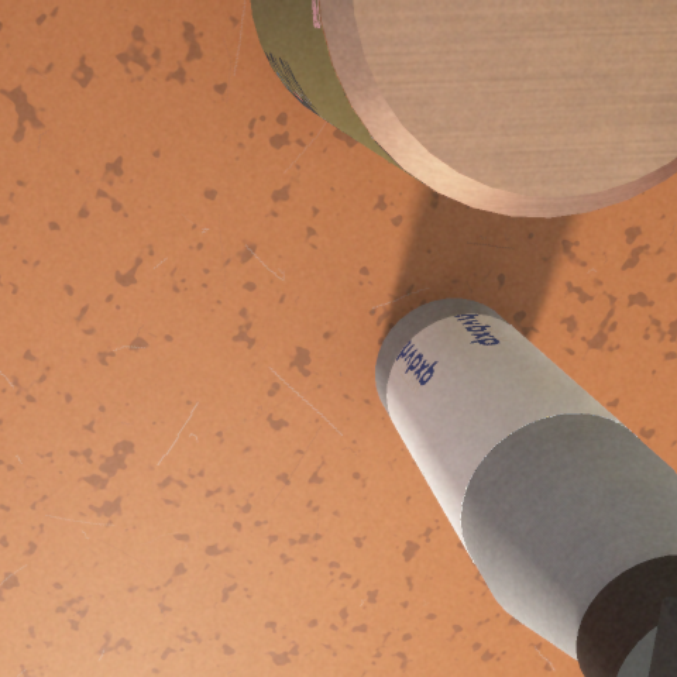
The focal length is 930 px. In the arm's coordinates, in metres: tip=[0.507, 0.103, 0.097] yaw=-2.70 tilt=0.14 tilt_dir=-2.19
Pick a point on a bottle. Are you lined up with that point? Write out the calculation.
Bottle: pixel (553, 492)
Going straight down, the gripper lands at: (217, 325)
Gap right in the image: about 0.055 m
Gap up in the image: about -0.001 m
Image right, in the arm's axes = (cos(yaw), sin(yaw)) = (cos(-2.70), sin(-2.70)) = (-0.904, -0.427)
Image up, in the arm's axes = (-sin(yaw), cos(yaw)) = (0.427, -0.904)
Move = gap right * image right + gap up * image up = 0.055 * (-0.904, -0.427) + (-0.001) * (0.427, -0.904) = (-0.050, -0.023) m
New position = tip + move = (0.507, 0.103) + (-0.050, -0.023) = (0.457, 0.080) m
Length of the move = sqrt((-0.050)^2 + (-0.023)^2) = 0.055 m
Lined up (within 0.02 m)? 0.055 >= 0.02, so no
